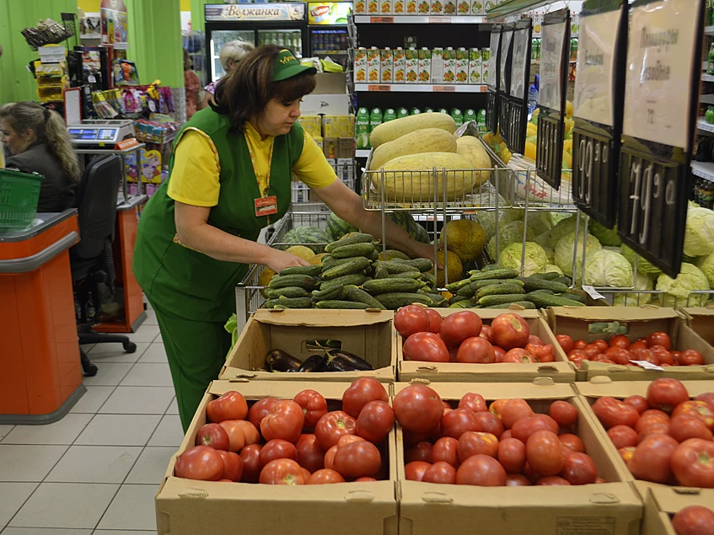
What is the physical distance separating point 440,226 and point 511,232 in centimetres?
193

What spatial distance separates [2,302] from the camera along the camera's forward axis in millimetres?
3431

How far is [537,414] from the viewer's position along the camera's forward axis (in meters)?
1.56

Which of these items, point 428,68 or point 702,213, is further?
point 428,68

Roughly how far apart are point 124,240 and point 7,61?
187cm

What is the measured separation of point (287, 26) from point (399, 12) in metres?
5.96

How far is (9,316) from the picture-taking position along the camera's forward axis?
3.45m

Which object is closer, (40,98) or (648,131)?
(648,131)

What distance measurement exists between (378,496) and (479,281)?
1175 millimetres

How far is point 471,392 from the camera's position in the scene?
1669 mm

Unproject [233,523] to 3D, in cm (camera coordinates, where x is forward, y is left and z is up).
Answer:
(127, 22, -46)

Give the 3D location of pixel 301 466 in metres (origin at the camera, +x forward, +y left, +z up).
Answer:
(1.56, 0.12, -0.44)

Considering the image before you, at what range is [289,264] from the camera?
2379mm

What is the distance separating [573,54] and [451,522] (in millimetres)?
4793

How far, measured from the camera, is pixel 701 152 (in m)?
6.41

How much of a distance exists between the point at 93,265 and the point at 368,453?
3.43 m

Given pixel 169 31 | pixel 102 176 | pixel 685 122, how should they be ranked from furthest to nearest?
pixel 169 31 > pixel 102 176 > pixel 685 122

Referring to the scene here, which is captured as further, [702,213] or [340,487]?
[702,213]

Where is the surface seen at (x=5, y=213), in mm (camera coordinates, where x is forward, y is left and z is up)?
(3298, 1658, 254)

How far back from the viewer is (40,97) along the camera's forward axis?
17.0 ft

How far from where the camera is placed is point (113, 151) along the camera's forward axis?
455 centimetres

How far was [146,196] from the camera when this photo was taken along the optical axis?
532 cm

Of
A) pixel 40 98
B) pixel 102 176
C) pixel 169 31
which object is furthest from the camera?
pixel 169 31
